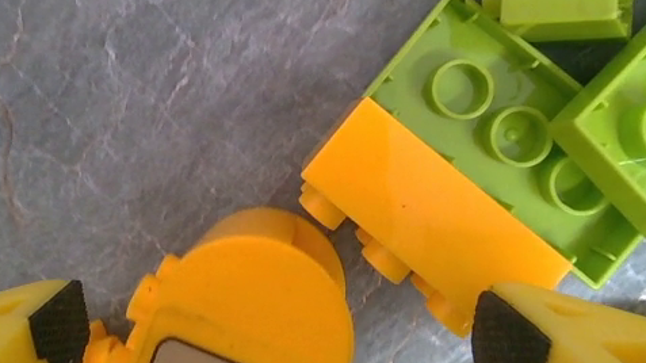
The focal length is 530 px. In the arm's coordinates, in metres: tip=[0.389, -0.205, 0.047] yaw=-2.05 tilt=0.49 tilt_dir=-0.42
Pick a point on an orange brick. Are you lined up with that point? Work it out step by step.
Orange brick: pixel (431, 216)
Going straight down, the gripper lands at: (281, 298)
Offset right in the image ≈ 0.027 m
Offset up in the image ≈ 0.015 m
Image right, in the arm's axes = (cos(yaw), sin(yaw)) = (cos(-2.05), sin(-2.05)) = (-0.461, -0.887)
Image up, in the arm's axes = (-sin(yaw), cos(yaw)) = (0.887, -0.461)
Move = offset right × image right + offset up × image up = 0.027 × (-0.461, -0.887) + 0.015 × (0.887, -0.461) = (0.001, -0.031) m
New position = tip + move = (0.389, -0.205) + (0.001, -0.031) = (0.390, -0.236) m
Length of the move = √(0.001² + (-0.031)²) = 0.031 m
Lined up (within 0.02 m)? 0.031 ≥ 0.02, so no
